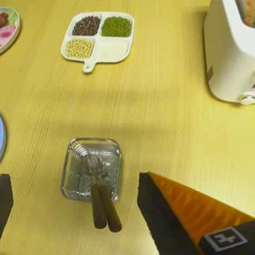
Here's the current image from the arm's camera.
Between pixel (110,41) and the wooden table at (180,134), the one that comes first in depth is the wooden table at (180,134).
Of the white toaster at (247,38) and pixel (145,143), the one sitting further away is pixel (145,143).
Pixel (156,105) lies at roughly 46.8 centimetres from the camera.
From the viewpoint of this photo, pixel (12,226) is 39.7 centimetres away.
From the viewpoint of this photo, pixel (248,142) is 41.8 centimetres away.
Along the camera's viewing axis, pixel (35,148) is 45.5 centimetres out.
